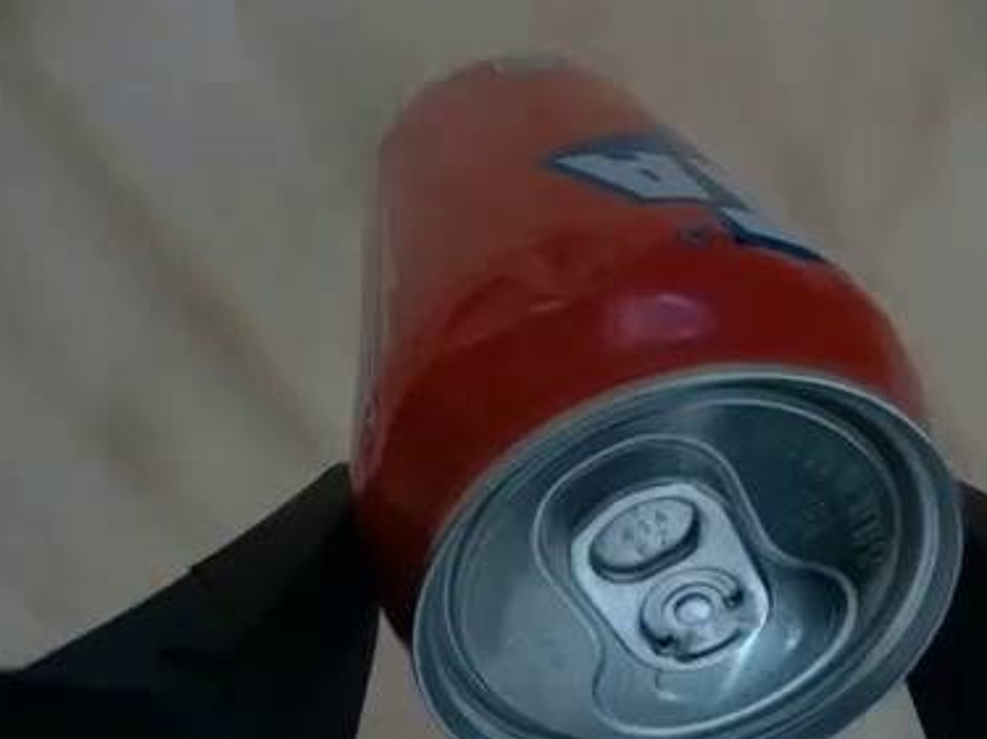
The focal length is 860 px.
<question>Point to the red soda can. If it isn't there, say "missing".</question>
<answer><582, 398></answer>
